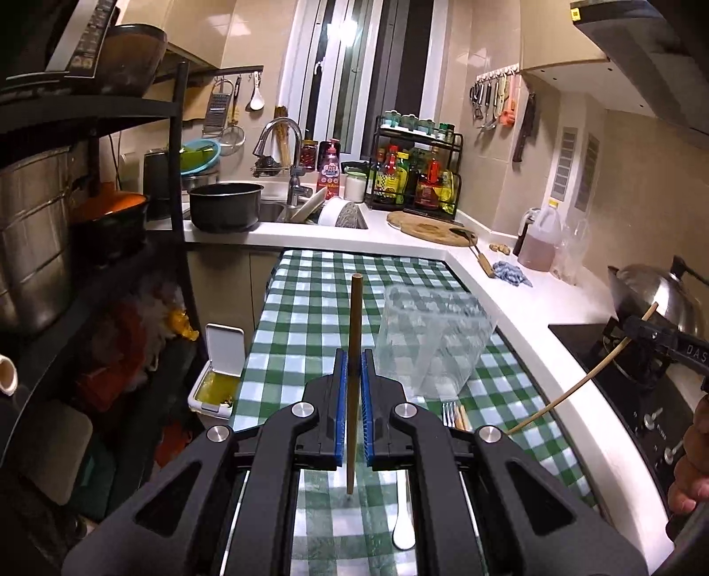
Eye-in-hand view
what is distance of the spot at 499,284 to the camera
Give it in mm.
636 millimeters
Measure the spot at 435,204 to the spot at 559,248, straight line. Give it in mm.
585 millimeters
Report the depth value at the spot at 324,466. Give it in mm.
65 millimeters
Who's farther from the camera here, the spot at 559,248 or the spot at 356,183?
The spot at 356,183
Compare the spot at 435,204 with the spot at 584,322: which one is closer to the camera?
The spot at 584,322
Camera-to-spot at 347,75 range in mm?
1056 millimeters
